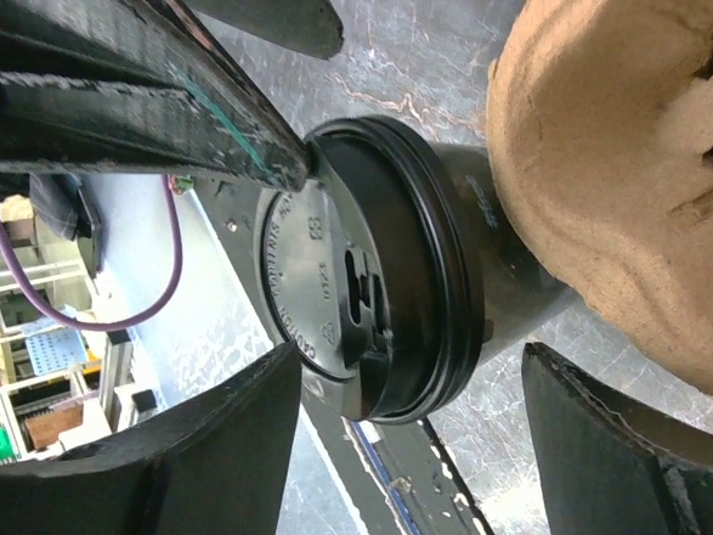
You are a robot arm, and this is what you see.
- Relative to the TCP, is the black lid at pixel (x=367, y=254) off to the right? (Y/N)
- N
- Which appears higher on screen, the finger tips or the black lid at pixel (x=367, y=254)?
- the black lid at pixel (x=367, y=254)
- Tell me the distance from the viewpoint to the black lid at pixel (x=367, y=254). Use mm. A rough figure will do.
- approx. 125 millimetres
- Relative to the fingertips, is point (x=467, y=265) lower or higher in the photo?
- higher
